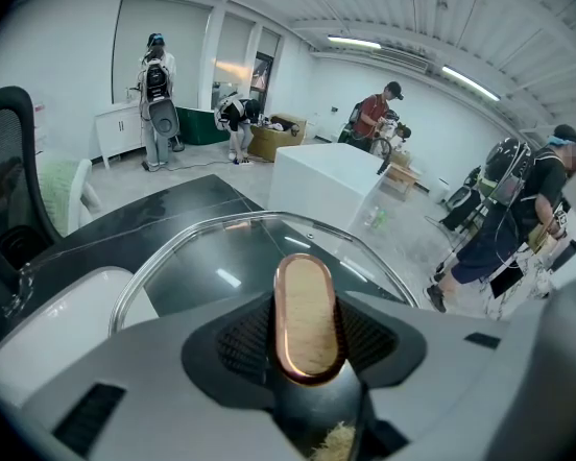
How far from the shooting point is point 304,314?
0.277 ft

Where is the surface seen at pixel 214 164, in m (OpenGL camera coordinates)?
(-0.993, 0.860, -1.897)

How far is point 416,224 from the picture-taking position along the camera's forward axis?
1.825 m

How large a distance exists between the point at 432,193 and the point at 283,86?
4.622 m

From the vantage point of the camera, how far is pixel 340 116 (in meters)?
3.412

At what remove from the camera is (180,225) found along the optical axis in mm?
193

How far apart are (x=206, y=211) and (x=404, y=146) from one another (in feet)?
14.545

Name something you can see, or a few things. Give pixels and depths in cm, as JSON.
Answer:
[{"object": "knob", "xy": [307, 305], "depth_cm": 8.8}]

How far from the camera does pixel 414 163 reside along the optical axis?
292.9 cm

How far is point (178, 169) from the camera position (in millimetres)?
1665

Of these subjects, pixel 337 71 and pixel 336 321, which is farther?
pixel 337 71

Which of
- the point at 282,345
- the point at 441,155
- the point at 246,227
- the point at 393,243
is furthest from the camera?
the point at 441,155

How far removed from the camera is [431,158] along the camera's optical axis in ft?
8.616

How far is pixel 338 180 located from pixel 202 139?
2534mm

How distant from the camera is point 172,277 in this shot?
14.4 centimetres

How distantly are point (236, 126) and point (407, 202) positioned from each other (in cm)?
294.5

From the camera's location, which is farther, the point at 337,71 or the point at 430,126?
the point at 337,71

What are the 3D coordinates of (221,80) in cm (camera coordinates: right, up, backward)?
(-140.2, 290.9, -221.8)
